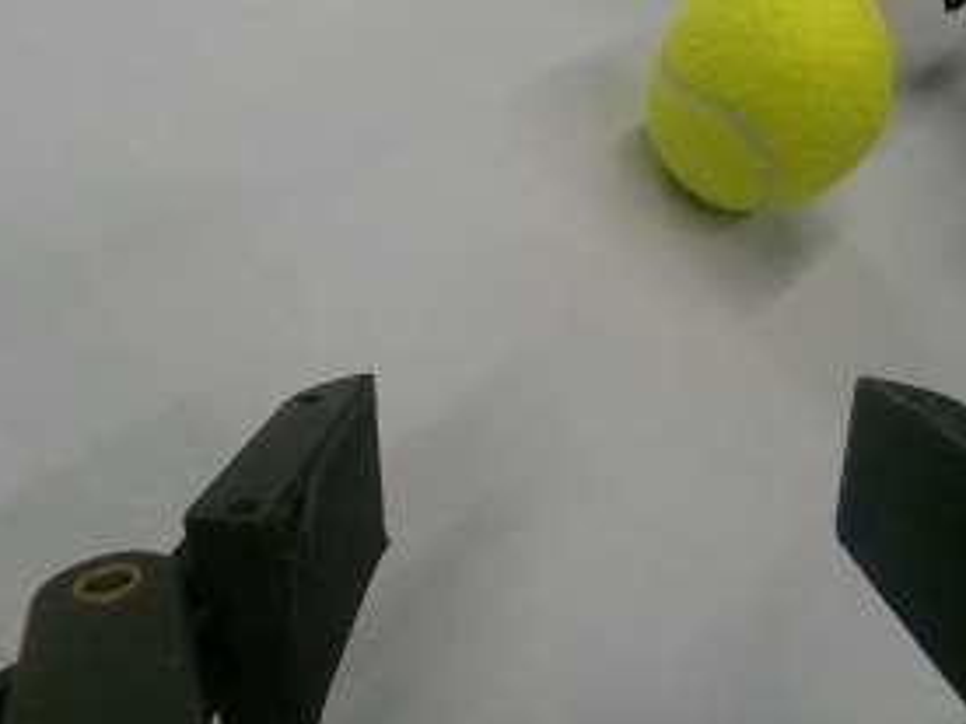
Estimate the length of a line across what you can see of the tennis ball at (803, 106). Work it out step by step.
Physical size ≈ 6.2 cm
Opposite edges: (649, 106), (890, 106)
Apparent size = 890 − 649 = 241 px
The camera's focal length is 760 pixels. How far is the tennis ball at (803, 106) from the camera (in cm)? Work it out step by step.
Depth = focal length × physical size / apparent size = 760 × 6.2 / 241 = 19.6 cm
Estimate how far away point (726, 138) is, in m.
0.197
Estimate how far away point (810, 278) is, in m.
0.236
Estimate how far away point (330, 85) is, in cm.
20.4
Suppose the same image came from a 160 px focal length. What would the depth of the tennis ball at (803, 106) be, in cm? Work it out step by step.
Depth = focal length × physical size / apparent size = 160 × 6.2 / 241 = 4.1 cm
